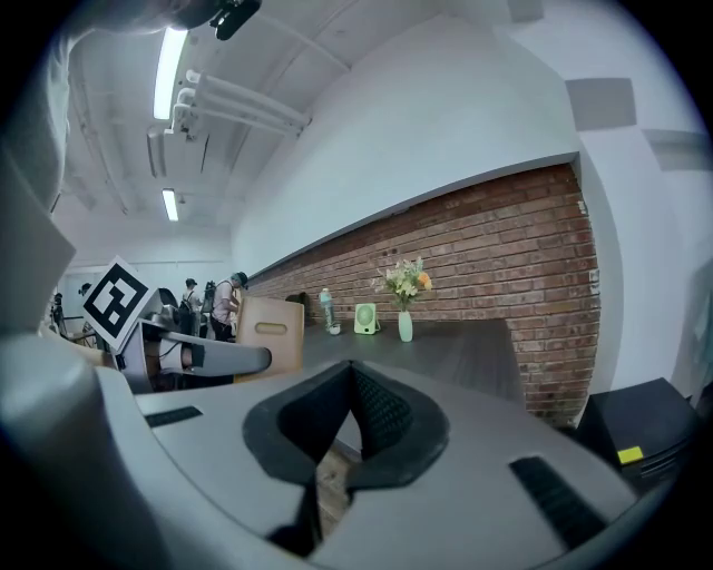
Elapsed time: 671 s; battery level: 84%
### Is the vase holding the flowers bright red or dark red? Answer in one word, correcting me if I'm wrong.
Green

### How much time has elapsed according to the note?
The elapsed time is 671 s.

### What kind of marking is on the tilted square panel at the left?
It has a black and white blocky pattern, like a printed square code marker.

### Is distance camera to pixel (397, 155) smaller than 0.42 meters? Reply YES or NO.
NO.

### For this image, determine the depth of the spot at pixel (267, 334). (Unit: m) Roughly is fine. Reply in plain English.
I'd say 0.2 meters.

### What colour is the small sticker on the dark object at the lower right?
Bright yellow.

